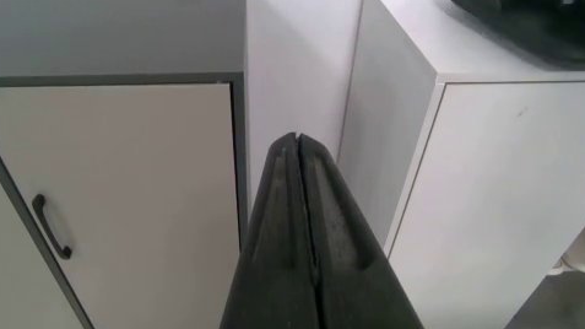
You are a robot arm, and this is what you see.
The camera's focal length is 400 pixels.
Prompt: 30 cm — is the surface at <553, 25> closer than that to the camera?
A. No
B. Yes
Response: A

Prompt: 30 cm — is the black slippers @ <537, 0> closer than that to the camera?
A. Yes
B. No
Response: B

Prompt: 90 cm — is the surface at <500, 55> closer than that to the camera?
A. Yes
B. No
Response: A

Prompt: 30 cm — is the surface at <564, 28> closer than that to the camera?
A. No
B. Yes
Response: A

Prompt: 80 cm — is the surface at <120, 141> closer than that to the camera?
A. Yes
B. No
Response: A

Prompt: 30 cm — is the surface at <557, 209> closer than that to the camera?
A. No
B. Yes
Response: A

